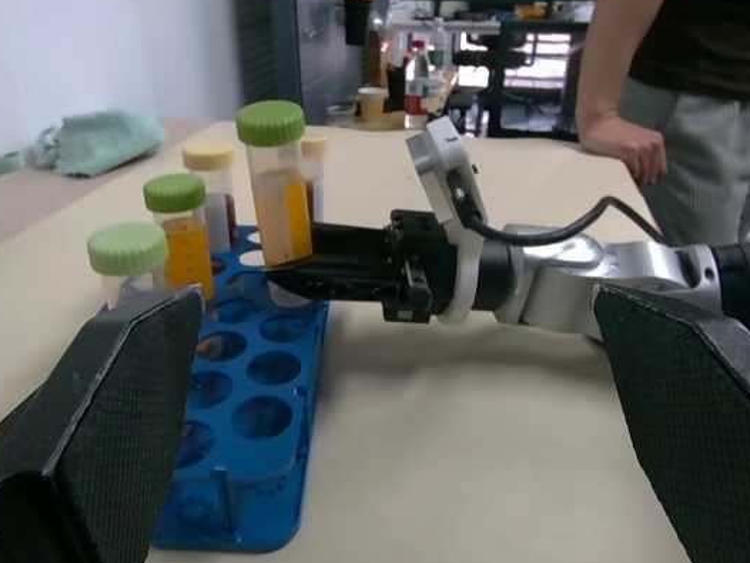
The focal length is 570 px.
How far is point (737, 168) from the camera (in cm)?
85.8
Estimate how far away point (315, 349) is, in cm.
30.5
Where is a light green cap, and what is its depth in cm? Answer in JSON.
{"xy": [123, 250], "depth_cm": 24.5}
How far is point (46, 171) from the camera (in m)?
0.732
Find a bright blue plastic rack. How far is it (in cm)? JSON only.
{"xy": [247, 354], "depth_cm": 29.0}
